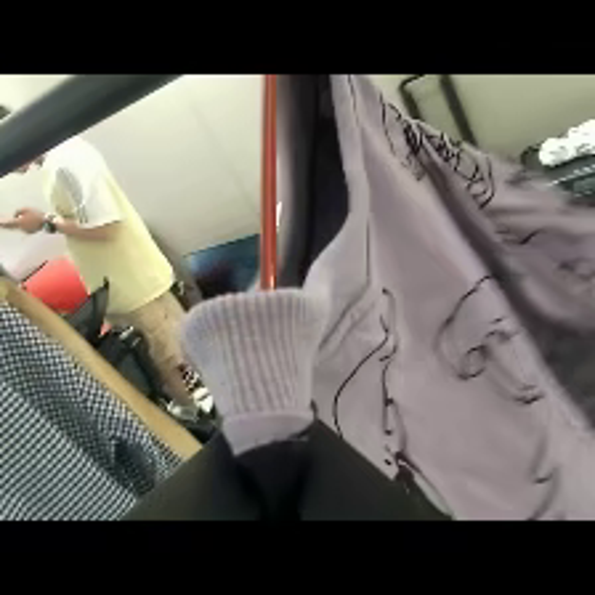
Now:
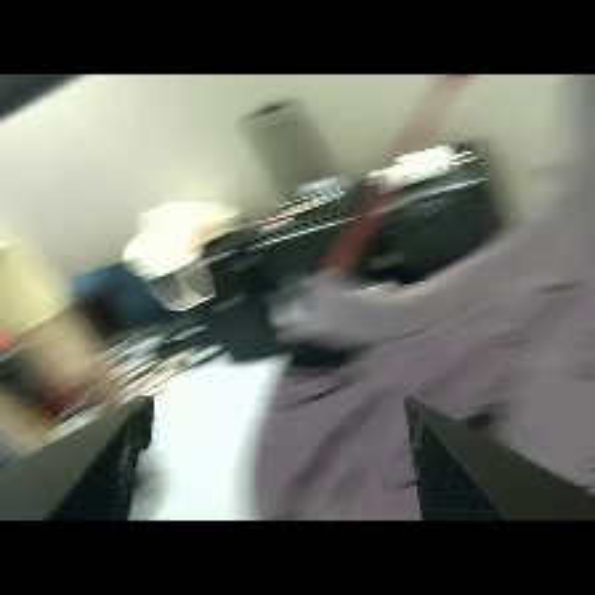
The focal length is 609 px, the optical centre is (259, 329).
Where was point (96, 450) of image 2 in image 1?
on the gripper
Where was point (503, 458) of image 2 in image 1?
on the gripper
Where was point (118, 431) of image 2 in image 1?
on the gripper
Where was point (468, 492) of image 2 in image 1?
on the gripper
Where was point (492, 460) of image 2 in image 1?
on the gripper
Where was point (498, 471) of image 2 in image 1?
on the gripper
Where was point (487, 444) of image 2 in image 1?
on the gripper
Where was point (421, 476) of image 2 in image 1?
on the gripper
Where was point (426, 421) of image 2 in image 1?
on the gripper
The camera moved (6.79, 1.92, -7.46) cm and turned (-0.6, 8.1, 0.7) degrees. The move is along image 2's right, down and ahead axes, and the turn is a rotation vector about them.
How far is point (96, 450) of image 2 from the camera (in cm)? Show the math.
Same point in image 1: it moves with the camera, so can't triangulate
Depth by eye ~ 13.0 cm
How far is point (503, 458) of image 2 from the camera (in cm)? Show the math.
Same point in image 1: it moves with the camera, so can't triangulate
Depth by eye ~ 12.4 cm
